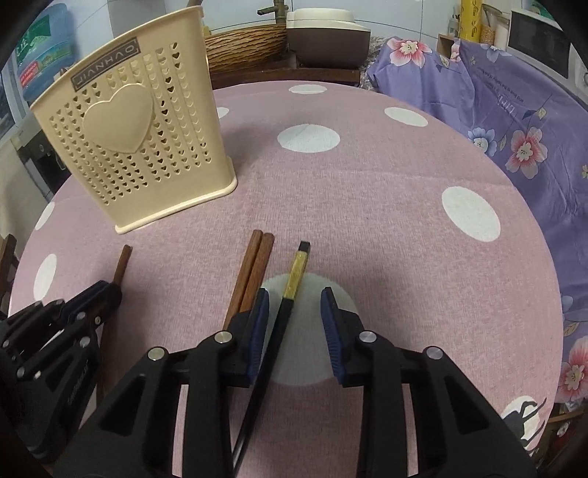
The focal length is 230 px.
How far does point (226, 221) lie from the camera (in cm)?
16.7

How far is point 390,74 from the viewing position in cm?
45.1

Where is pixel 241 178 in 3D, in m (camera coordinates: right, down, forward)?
(-0.048, -0.054, 0.197)

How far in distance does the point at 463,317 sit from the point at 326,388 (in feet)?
0.321

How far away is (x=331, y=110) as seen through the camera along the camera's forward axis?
28.2 cm

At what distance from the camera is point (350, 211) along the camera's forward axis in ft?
0.545

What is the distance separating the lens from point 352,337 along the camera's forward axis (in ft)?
0.253

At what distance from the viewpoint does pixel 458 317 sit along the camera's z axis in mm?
110

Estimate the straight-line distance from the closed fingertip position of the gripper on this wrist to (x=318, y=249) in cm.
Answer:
3.6

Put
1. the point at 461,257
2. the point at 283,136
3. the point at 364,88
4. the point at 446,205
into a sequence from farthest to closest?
the point at 364,88
the point at 283,136
the point at 446,205
the point at 461,257

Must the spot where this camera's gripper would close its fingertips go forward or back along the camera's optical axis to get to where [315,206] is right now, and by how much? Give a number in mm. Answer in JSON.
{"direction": "forward", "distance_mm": 42}

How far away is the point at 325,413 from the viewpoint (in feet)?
0.288

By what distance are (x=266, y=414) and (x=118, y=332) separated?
116 millimetres

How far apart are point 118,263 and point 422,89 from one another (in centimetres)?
71.0

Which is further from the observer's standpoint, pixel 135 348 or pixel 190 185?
pixel 190 185

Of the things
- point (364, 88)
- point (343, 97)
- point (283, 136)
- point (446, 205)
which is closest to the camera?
point (446, 205)

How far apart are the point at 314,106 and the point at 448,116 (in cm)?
44.8

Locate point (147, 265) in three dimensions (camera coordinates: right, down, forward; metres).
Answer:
(-0.114, 0.022, 0.147)

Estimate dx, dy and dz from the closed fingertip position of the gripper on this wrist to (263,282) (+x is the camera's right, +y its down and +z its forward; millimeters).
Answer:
(-20, -9, 7)

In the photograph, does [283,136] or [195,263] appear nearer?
[195,263]

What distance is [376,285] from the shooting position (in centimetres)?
13.0

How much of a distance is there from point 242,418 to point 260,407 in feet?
0.040

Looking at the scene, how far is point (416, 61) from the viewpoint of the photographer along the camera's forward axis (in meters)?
0.399

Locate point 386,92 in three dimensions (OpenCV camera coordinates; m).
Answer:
(0.245, -0.386, 0.477)

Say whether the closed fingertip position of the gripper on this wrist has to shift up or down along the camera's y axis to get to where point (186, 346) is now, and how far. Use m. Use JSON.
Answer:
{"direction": "down", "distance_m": 0.028}

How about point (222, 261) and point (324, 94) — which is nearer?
point (222, 261)

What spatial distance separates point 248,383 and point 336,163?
0.192m
